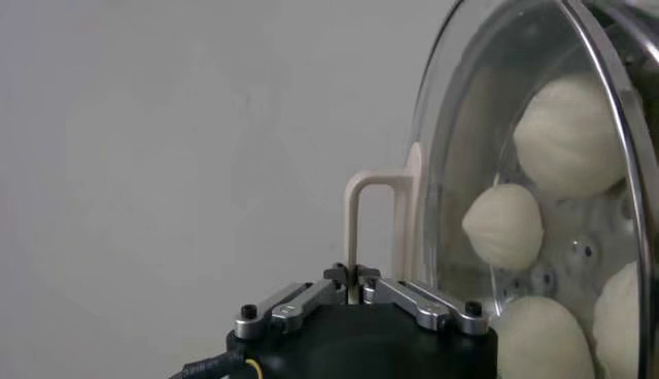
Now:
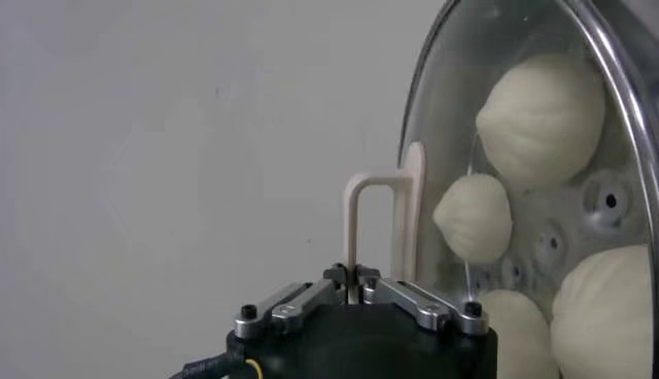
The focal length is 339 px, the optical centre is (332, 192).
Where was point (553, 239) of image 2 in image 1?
[587, 248]
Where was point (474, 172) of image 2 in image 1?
[503, 181]
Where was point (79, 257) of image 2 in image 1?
[103, 255]
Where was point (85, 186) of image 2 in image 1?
[113, 186]
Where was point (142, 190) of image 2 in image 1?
[167, 190]
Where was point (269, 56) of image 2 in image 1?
[296, 63]
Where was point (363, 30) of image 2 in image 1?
[389, 40]
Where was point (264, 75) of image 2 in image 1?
[290, 82]
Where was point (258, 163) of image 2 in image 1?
[282, 167]
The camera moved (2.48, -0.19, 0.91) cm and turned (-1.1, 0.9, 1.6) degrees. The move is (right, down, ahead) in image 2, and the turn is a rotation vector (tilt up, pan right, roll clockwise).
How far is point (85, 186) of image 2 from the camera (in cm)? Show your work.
Same point in image 1: (113, 186)
Lens distortion: small
Corrected for the turn = (113, 186) rotated by (1.1, -0.9, -1.6) degrees = (105, 186)
Parallax in x = 105 - 85 = 20 px
Pixels from centre = 105 - 332 = -227 px
Depth = (focal length · move right - pixels from centre · move ahead) / parallax = (339 · 2.48 - (-227) · 0.91) / 20 = (840.72 - (-206.57)) / 20 = 1047.29 / 20 = 52.4 cm
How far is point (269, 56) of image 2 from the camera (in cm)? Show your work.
Same point in image 1: (296, 63)
Lens distortion: small
Corrected for the turn = (296, 63) rotated by (1.1, -0.9, -1.6) degrees = (287, 56)
Parallax in x = 287 - 269 = 18 px
Pixels from centre = 287 - 332 = -45 px
Depth = (focal length · move right - pixels from centre · move ahead) / parallax = (339 · 2.48 - (-45) · 0.91) / 18 = (840.72 - (-40.95)) / 18 = 881.67 / 18 = 49.0 cm
